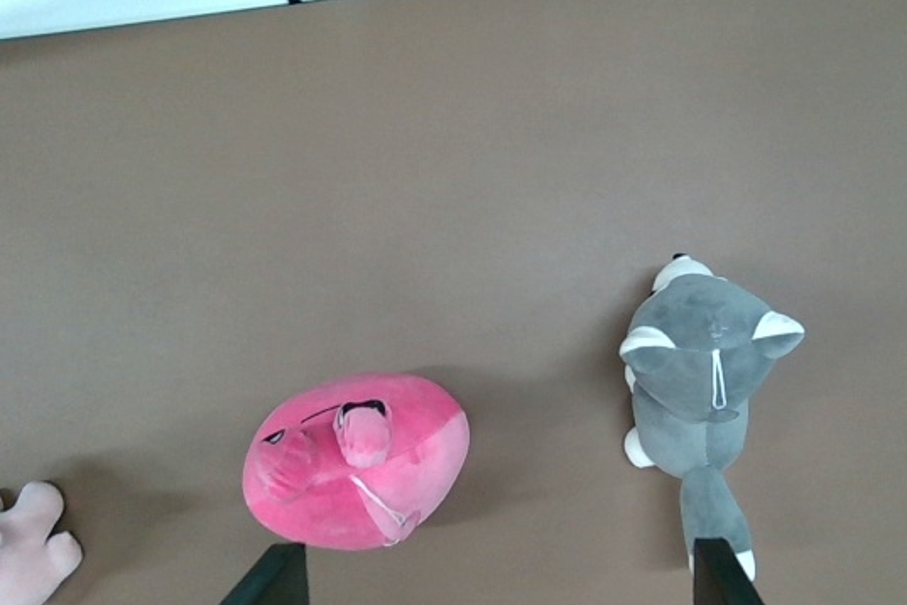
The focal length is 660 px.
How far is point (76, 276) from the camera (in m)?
0.634
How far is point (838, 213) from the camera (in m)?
0.638
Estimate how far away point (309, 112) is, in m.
0.634
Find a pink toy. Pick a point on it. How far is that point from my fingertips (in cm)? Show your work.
Where the fingertips would meet: pixel (501, 551), depth ≈ 16.4 cm
Pink toy: pixel (355, 462), depth ≈ 45.6 cm
Ahead = object depth − fingertip depth = 45.6 − 16.4 = 29.2 cm
Right of the fingertips ≈ -12.1 cm
Down from the fingertips ≈ 4.4 cm
Distance = √(ahead² + right² + down²) = √(29.2² + (-12.1)² + 4.4²) = 31.9 cm
